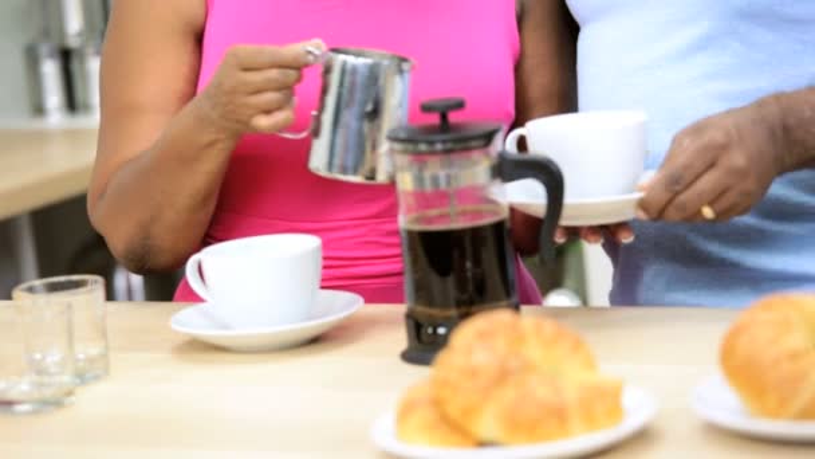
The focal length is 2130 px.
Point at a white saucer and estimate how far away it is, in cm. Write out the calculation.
Pixel: (267, 336)
Edge pixels: (173, 329), (361, 306)
Apparent size = sqrt((361 - 173)**2 + (329 - 306)**2) = 189 px
Physical size ~ 15.7 cm
Depth = focal length * physical size / apparent size = 2130 * 15.7 / 189 = 176.9 cm
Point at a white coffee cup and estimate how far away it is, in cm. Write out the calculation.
Pixel: (590, 150)
Edge pixels: (508, 134), (644, 160)
Apparent size = sqrt((644 - 508)**2 + (160 - 134)**2) = 138 px
Physical size ~ 11.6 cm
Depth = focal length * physical size / apparent size = 2130 * 11.6 / 138 = 179.0 cm
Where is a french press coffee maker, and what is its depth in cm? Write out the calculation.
Pixel: (460, 222)
Edge pixels: (425, 364), (463, 101)
Apparent size = sqrt((463 - 425)**2 + (364 - 101)**2) = 266 px
Physical size ~ 20.8 cm
Depth = focal length * physical size / apparent size = 2130 * 20.8 / 266 = 166.6 cm
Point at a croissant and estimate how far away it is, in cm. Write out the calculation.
Pixel: (522, 381)
Edge pixels: (433, 364), (619, 400)
Apparent size = sqrt((619 - 433)**2 + (400 - 364)**2) = 189 px
Physical size ~ 12.6 cm
Depth = focal length * physical size / apparent size = 2130 * 12.6 / 189 = 142.0 cm
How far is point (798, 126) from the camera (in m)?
1.856
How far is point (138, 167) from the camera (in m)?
1.993
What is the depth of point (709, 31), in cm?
202.9
